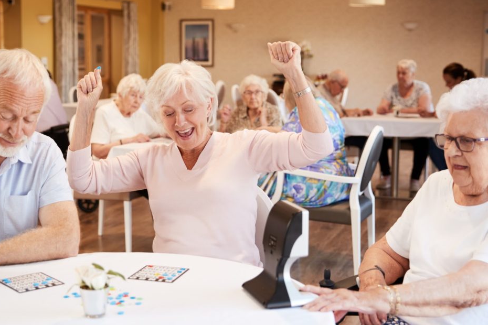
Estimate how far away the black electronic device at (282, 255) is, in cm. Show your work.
Edges: (278, 201), (287, 308)
True span ≈ 25.1 cm
Apparent span = sqrt((287 - 278)^2 + (308 - 201)^2) = 107 px
Focal length ≈ 650 px
Distance = focal length * true span / apparent span = 650 * 25.1 / 107 = 152.5 cm
